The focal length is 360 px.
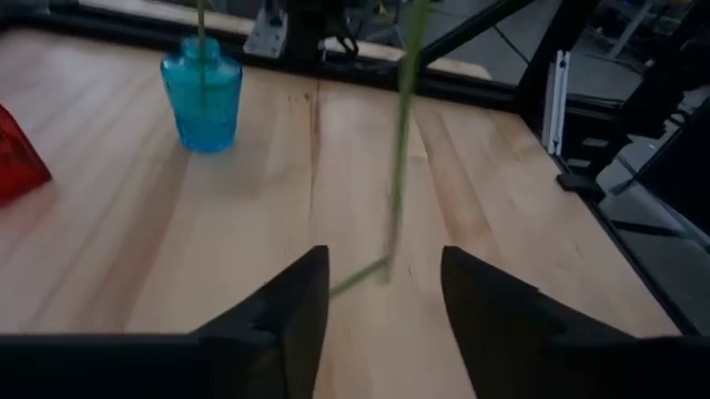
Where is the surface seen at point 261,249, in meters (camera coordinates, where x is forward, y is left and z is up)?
(0.289, 0.077, -0.038)

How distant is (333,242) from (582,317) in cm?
25.4

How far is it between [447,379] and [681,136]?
2.598 m

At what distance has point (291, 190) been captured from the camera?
0.346m

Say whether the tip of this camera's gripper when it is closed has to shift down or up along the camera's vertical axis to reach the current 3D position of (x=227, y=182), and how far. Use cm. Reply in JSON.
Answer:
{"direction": "up", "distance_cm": 3.8}

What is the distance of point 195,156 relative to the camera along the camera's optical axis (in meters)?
0.352

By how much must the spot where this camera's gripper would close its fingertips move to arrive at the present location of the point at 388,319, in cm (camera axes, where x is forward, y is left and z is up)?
(15.9, -1.4, -6.9)

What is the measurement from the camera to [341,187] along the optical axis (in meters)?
0.364

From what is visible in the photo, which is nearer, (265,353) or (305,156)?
(265,353)

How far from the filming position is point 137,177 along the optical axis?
31.7 centimetres

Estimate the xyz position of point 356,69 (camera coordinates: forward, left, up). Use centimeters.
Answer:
(53.0, 0.1, 19.7)

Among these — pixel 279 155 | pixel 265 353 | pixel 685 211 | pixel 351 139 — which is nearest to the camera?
pixel 265 353

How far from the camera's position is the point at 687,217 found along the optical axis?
203.8cm

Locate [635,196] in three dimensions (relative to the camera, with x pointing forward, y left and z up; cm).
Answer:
(218.1, -170.5, 3.7)

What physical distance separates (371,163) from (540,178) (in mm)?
226

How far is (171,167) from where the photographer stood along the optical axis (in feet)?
1.099

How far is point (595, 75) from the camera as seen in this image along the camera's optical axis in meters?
3.317

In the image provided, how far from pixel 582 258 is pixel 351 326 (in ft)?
0.851

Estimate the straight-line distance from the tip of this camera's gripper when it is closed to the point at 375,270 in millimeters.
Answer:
193

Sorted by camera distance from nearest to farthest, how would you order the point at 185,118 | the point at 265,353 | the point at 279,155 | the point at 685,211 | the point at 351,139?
1. the point at 265,353
2. the point at 185,118
3. the point at 279,155
4. the point at 351,139
5. the point at 685,211

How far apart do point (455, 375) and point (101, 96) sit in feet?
1.456

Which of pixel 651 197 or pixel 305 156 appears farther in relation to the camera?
pixel 651 197

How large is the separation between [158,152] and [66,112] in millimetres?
111

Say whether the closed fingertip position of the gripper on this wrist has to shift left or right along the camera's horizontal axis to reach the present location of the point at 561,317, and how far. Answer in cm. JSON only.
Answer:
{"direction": "right", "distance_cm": 2.7}

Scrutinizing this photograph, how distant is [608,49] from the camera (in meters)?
3.866

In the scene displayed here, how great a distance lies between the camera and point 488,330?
77 millimetres

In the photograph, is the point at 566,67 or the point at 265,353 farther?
the point at 566,67
